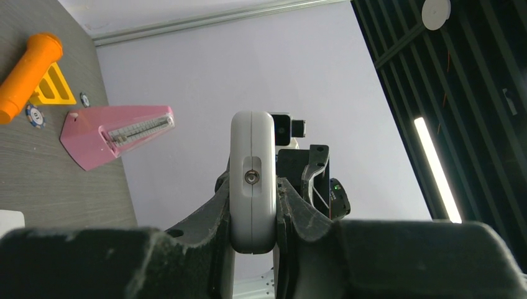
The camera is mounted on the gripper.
Input: If this photo is mirrored horizontally, which side of the white remote control will the poker chip at pixel x=33, y=113 be on, right or left?
Output: right
Input: If the arm carries something sideways from the white remote control to the poker chip at pixel x=33, y=113, which direction does it move across the picture, right or left?
Output: left
